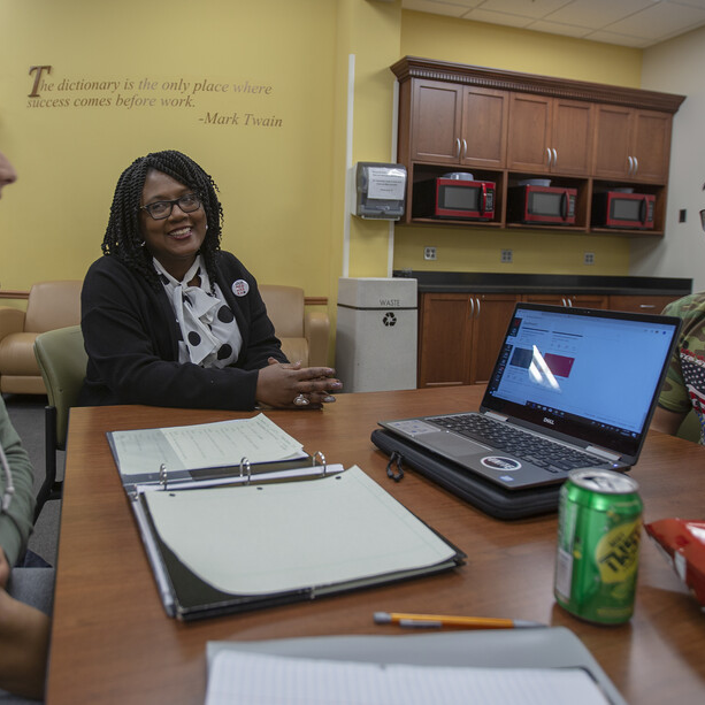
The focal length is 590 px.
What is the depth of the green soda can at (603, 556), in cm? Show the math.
Edge pixels: (605, 470), (593, 624)
Physical size parallel to the image plane ≈ 13.9 cm
Size in the image = √((605 − 593)² + (624 − 470)²) = 154 px
Depth = focal length × physical size ÷ size in the image = 590 × 13.9 ÷ 154 = 53.3 cm
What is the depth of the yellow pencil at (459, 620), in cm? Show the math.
Edge pixels: (373, 617), (546, 626)
Physical size parallel to the image plane ≈ 15.7 cm
Size in the image = √((546 − 373)² + (626 − 617)²) = 173 px
Depth = focal length × physical size ÷ size in the image = 590 × 15.7 ÷ 173 = 53.5 cm
